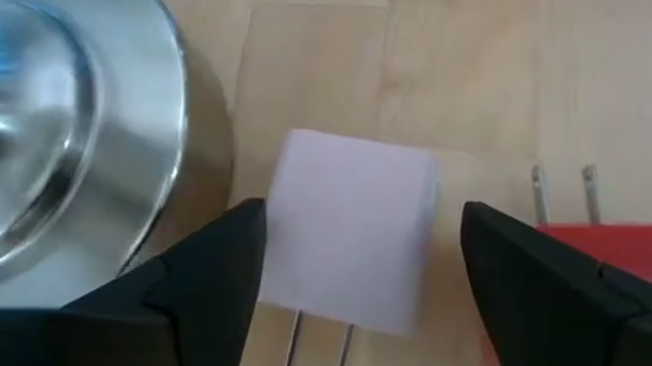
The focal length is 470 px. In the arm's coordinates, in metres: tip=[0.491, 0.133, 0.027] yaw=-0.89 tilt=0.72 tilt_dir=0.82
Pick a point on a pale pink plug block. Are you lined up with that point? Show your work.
Pale pink plug block: pixel (349, 228)
Where the gripper would land if lowered vertically: (361, 220)
Offset right in the image ≈ -0.003 m
Offset up in the image ≈ -0.002 m
Image right, in the arm's axes = (cos(yaw), sin(yaw)) = (cos(-0.89), sin(-0.89)) = (0.629, -0.777)
Image up, in the arm's axes = (-sin(yaw), cos(yaw)) = (0.777, 0.629)
Move = offset right · image right + offset up · image up = -0.003 · (0.629, -0.777) + (-0.002) · (0.777, 0.629) = (-0.003, 0.001) m
Target = tip + move = (0.491, 0.133) + (-0.003, 0.001) = (0.488, 0.134) m
Length of the move = √((-0.003)² + 0.001²) = 0.003 m
Lined up (within 0.02 m)? 0.003 < 0.02, so yes
